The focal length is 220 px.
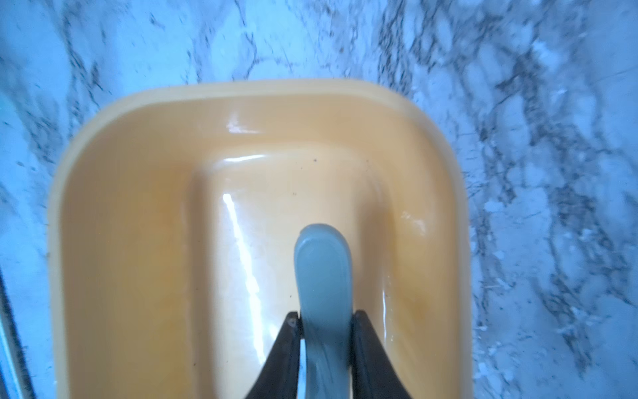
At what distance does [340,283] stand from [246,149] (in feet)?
0.348

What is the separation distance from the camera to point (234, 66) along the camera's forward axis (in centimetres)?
15.0

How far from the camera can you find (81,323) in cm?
9.7

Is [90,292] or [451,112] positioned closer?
[90,292]

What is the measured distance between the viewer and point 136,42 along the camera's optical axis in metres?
0.150

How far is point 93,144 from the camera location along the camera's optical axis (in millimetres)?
91

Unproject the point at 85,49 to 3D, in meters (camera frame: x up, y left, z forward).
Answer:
(0.094, 0.159, 0.151)

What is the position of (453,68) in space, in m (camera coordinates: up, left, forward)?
(0.080, -0.088, 0.148)

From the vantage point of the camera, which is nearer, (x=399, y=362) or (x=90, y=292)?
(x=90, y=292)

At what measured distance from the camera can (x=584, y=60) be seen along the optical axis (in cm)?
14.7

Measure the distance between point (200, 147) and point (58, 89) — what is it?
11.1 centimetres

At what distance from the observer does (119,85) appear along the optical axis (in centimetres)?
15.1

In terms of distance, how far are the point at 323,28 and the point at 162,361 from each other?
0.722 feet

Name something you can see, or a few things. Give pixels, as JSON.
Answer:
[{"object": "storage box", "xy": [262, 86]}, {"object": "fruit knife", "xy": [322, 270]}]

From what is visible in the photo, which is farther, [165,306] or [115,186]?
[165,306]

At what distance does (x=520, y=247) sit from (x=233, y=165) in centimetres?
20.0

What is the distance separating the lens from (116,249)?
0.370 ft

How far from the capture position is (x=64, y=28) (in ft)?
0.495
